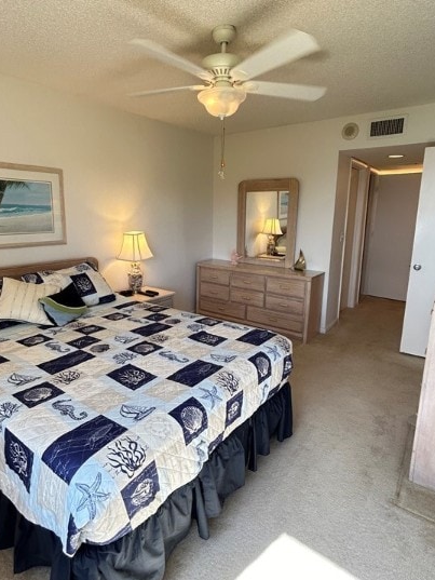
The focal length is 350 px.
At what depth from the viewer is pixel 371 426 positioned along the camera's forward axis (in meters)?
2.63

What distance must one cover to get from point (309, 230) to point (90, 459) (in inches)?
143

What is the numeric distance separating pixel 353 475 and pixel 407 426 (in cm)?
74

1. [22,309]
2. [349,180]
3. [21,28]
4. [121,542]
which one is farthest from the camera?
[349,180]

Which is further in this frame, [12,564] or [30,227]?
[30,227]

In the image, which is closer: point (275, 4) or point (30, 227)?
point (275, 4)

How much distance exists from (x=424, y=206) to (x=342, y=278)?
173cm

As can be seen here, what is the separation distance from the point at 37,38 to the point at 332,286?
3.79 metres

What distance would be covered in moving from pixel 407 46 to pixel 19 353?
3010mm

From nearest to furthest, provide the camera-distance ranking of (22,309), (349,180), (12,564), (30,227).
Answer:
(12,564) → (22,309) → (30,227) → (349,180)

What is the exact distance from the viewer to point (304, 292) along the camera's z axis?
3.90 metres

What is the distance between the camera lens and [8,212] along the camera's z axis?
9.01 ft

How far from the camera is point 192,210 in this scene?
4598 mm

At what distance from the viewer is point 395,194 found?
5.79 m

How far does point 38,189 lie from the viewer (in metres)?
2.92

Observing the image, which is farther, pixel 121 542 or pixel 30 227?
pixel 30 227

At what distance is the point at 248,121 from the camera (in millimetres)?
3955

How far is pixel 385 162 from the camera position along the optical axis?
15.7ft

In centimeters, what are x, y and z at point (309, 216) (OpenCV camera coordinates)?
(109, -88, 421)

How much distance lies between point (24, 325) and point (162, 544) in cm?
173

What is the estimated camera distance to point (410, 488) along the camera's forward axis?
2072 millimetres

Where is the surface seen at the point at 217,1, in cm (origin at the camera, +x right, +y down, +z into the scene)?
(0, -143, 168)

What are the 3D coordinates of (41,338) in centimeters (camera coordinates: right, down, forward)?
(-117, 32, 228)
